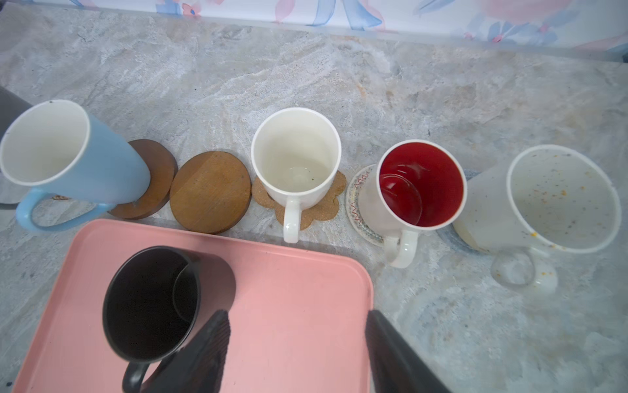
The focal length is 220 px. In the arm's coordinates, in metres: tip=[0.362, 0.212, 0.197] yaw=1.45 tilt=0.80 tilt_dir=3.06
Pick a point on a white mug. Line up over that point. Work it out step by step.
White mug: pixel (544, 206)
Where the gripper would land: (301, 294)
Gap right in the picture ≈ 0.262 m
Gap up in the picture ≈ 0.081 m
Picture right, in the arm's axes = (cos(yaw), sin(yaw)) = (cos(1.45), sin(1.45)) = (0.121, 0.993)
Picture up, in the arm's axes = (-sin(yaw), cos(yaw)) = (-0.993, 0.121)
Move = gap right * picture right + gap up * picture up = 0.262 * (0.121, 0.993) + 0.081 * (-0.993, 0.121) = (-0.049, 0.270) m
Target = tip + move = (0.362, 0.212) + (-0.049, 0.270) = (0.313, 0.482) m
Length of the move = sqrt((-0.049)^2 + 0.270^2) = 0.274 m
Lined up to begin with (within 0.02 m)? 0.274 >= 0.02, so no
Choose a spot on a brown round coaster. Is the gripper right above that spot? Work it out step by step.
Brown round coaster: pixel (210, 191)
Where the gripper would land: (301, 294)
Gap right in the picture ≈ -0.118 m
Gap up in the picture ≈ 0.120 m
Picture right, in the arm's axes = (cos(yaw), sin(yaw)) = (cos(1.45), sin(1.45)) = (0.121, 0.993)
Picture up, in the arm's axes = (-sin(yaw), cos(yaw)) = (-0.993, 0.121)
Move = gap right * picture right + gap up * picture up = -0.118 * (0.121, 0.993) + 0.120 * (-0.993, 0.121) = (-0.133, -0.103) m
Target = tip + move = (0.362, 0.212) + (-0.133, -0.103) = (0.229, 0.109) m
Length of the move = sqrt((-0.133)^2 + (-0.103)^2) = 0.168 m
Lined up (within 0.02 m)? 0.168 >= 0.02, so no
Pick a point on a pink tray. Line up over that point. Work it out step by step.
Pink tray: pixel (302, 306)
Where the gripper would land: (301, 294)
Gap right in the picture ≈ 0.001 m
Gap up in the picture ≈ -0.013 m
Picture right, in the arm's axes = (cos(yaw), sin(yaw)) = (cos(1.45), sin(1.45)) = (0.121, 0.993)
Picture up, in the arm's axes = (-sin(yaw), cos(yaw)) = (-0.993, 0.121)
Move = gap right * picture right + gap up * picture up = 0.001 * (0.121, 0.993) + (-0.013) * (-0.993, 0.121) = (0.013, -0.001) m
Target = tip + move = (0.362, 0.212) + (0.013, -0.001) = (0.375, 0.211) m
Length of the move = sqrt(0.013^2 + (-0.001)^2) = 0.013 m
Lined up to begin with (within 0.02 m)? 0.013 < 0.02, so yes
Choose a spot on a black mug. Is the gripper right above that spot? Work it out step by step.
Black mug: pixel (168, 288)
Where the gripper would land: (301, 294)
Gap right in the picture ≈ -0.153 m
Gap up in the picture ≈ 0.008 m
Picture right, in the arm's axes = (cos(yaw), sin(yaw)) = (cos(1.45), sin(1.45)) = (0.121, 0.993)
Picture up, in the arm's axes = (-sin(yaw), cos(yaw)) = (-0.993, 0.121)
Move = gap right * picture right + gap up * picture up = -0.153 * (0.121, 0.993) + 0.008 * (-0.993, 0.121) = (-0.026, -0.151) m
Target = tip + move = (0.362, 0.212) + (-0.026, -0.151) = (0.336, 0.061) m
Length of the move = sqrt((-0.026)^2 + (-0.151)^2) = 0.153 m
Lined up (within 0.02 m)? 0.153 >= 0.02, so no
